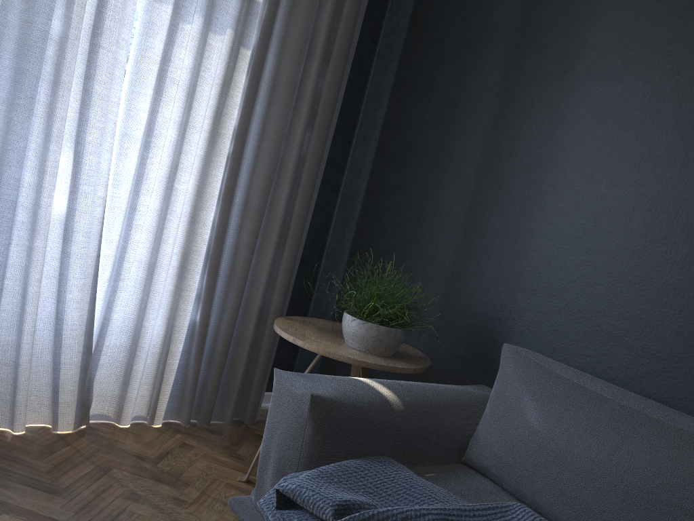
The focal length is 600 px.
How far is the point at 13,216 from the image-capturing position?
202cm

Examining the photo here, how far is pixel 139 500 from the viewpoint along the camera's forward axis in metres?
1.92

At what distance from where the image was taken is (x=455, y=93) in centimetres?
253

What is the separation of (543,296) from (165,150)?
59.2 inches

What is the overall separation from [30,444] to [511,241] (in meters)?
1.85

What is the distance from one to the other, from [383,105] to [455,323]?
1165mm

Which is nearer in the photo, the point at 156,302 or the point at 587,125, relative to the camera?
the point at 587,125

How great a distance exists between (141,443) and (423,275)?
1.30 m

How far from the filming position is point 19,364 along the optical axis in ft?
6.87

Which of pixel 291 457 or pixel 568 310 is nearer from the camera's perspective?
pixel 291 457

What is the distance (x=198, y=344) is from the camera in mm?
2532

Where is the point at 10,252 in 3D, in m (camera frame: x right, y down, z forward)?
(-1.15, -0.06, 2.05)

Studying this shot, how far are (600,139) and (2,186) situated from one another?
1972 millimetres

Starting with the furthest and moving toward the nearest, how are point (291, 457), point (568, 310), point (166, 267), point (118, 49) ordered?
point (166, 267) → point (118, 49) → point (568, 310) → point (291, 457)

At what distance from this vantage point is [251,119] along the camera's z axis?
2449 mm

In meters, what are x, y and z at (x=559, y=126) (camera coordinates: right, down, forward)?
(0.75, -0.50, 2.11)

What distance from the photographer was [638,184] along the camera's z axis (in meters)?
1.86

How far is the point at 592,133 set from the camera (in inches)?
79.1

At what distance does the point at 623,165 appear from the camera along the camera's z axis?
6.26ft

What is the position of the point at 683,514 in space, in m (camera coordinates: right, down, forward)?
(0.71, 0.52, 1.28)

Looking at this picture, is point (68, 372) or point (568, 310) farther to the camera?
point (68, 372)

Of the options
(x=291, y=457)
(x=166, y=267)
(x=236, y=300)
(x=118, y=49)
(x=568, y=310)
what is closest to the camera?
(x=291, y=457)

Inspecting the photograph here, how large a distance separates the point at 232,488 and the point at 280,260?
39.7 inches
